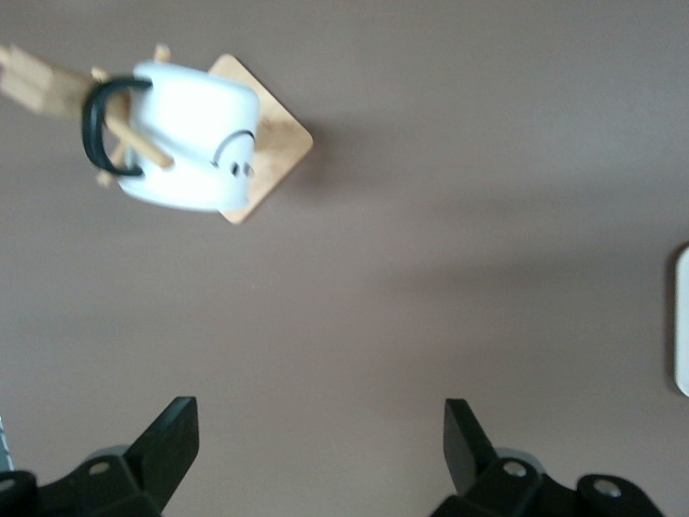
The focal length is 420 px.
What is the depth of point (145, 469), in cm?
11.5
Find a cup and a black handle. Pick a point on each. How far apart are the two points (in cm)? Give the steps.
Cup: pixel (199, 115), depth ~ 27.1 cm
Black handle: pixel (97, 101), depth ~ 24.4 cm
Offset in the image plane ~ 5.1 cm
Depth offset = 27.1 - 24.4 = 2.7 cm
Total distance = sqrt(offset in the image plane**2 + depth offset**2) = sqrt(5.1**2 + 2.7**2) = 5.8 cm
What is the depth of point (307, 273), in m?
0.585
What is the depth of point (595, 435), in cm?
59.6
